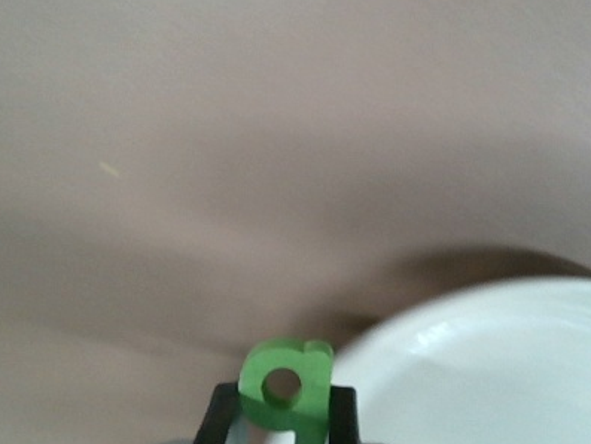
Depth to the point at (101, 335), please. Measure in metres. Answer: 0.208
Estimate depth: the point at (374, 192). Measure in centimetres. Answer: 19.0
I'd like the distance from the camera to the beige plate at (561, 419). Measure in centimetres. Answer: 21.0
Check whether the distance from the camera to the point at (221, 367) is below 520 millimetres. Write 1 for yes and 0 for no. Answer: 1
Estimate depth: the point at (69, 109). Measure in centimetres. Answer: 18.4
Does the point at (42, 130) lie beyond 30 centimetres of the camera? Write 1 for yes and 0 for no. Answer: 0
